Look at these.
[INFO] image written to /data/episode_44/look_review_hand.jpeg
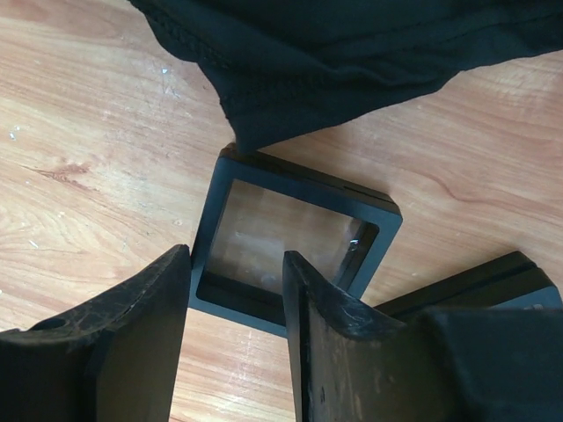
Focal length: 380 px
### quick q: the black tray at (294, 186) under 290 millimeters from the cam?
yes

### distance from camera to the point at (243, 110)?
Measured from the camera, the point at (243, 110) is 111 millimeters away.

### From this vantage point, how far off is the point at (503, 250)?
The depth of the point at (503, 250) is 163 millimeters.

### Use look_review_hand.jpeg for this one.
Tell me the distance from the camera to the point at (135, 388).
The depth of the point at (135, 388) is 79 millimeters.

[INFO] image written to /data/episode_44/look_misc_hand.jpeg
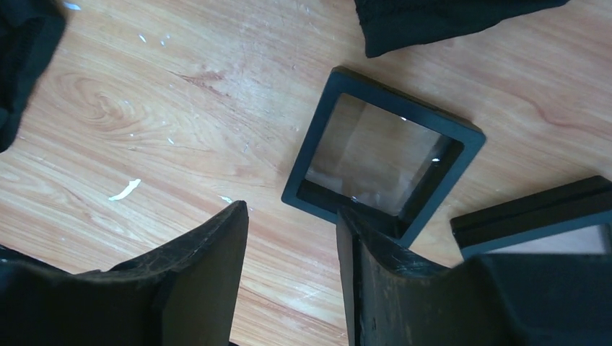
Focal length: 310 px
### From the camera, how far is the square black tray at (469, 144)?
The distance between the lens and the square black tray at (469, 144) is 137 millimeters.

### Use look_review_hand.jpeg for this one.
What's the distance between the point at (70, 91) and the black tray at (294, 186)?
distance from the point at (70, 91) to the black tray at (294, 186) is roughly 94 millimeters

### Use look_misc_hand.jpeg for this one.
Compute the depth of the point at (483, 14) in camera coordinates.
The distance between the camera and the point at (483, 14) comes out to 99 millimeters.

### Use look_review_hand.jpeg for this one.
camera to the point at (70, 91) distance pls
The point at (70, 91) lies at roughly 139 millimeters from the camera.

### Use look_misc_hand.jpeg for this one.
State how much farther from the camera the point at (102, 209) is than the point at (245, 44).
The depth offset of the point at (102, 209) relative to the point at (245, 44) is 68 millimeters.

